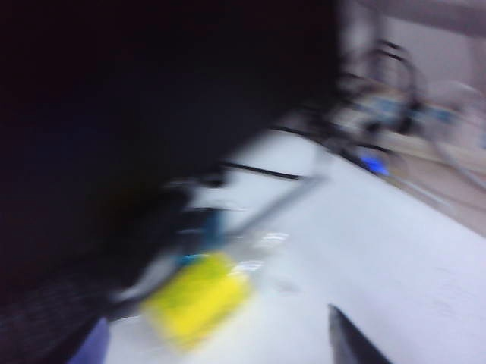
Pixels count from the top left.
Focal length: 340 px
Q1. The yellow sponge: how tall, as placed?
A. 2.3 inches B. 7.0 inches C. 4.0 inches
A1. A

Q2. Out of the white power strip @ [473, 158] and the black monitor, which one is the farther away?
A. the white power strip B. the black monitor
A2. A

